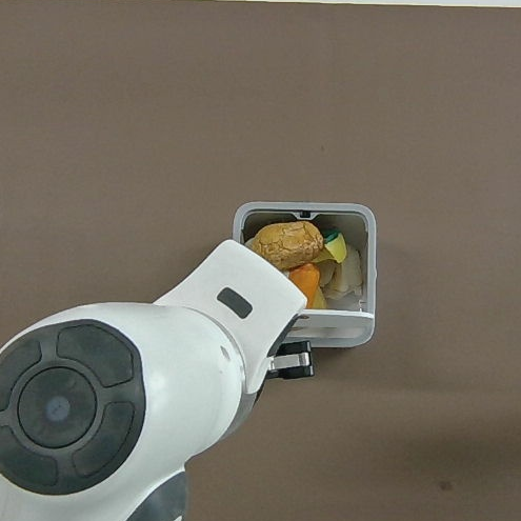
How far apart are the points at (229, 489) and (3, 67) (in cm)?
60.3
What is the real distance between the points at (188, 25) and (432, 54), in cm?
31.5
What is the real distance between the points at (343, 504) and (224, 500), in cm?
14.0
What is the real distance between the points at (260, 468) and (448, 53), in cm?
57.1
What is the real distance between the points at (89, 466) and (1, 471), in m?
0.037
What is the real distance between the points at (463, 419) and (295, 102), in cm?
44.5
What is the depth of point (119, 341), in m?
0.304
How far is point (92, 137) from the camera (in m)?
0.903
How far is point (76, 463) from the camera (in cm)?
28.8
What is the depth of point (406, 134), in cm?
90.6
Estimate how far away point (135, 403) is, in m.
0.295
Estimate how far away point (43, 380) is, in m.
0.295
